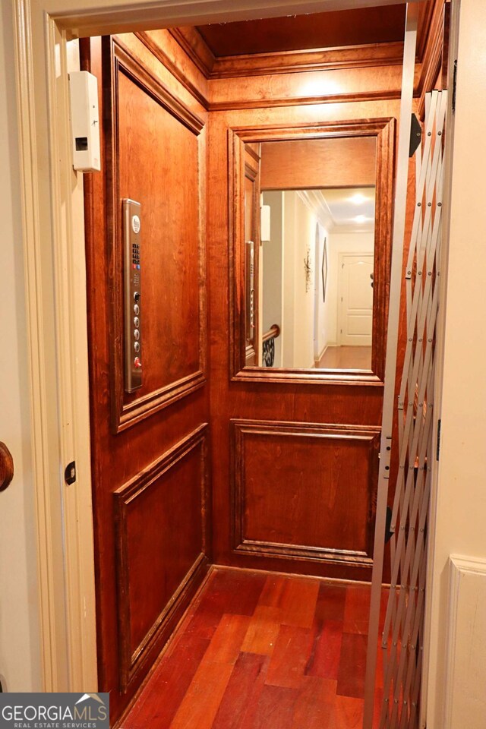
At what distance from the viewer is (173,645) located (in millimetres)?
2365

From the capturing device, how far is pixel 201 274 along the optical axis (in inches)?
107

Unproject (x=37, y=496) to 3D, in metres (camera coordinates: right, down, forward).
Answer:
(-0.52, 0.33, 1.43)

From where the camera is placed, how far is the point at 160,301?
220cm

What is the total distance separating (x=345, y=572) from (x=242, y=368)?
1159mm

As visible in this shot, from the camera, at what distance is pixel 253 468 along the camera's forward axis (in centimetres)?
293

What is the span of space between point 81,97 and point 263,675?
2.07m

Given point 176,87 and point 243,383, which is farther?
point 243,383

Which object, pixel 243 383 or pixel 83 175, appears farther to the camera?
pixel 243 383

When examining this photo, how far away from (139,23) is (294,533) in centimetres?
235

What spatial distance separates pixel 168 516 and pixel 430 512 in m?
1.34

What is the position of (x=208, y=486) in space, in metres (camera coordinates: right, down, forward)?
(-0.18, 0.62, 2.88)

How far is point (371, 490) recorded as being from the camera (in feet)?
9.19

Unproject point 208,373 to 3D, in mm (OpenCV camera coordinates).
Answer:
(-176, 48, 2896)

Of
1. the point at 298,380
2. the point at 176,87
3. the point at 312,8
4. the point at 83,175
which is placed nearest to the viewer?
the point at 312,8

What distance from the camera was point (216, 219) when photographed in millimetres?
2799

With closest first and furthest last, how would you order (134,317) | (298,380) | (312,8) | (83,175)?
(312,8)
(83,175)
(134,317)
(298,380)

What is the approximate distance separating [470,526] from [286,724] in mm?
1174

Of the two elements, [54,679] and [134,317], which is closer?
[54,679]

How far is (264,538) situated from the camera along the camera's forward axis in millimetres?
2955

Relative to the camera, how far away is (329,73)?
8.50 ft

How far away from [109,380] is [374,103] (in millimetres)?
1775

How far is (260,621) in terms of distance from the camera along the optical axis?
100 inches
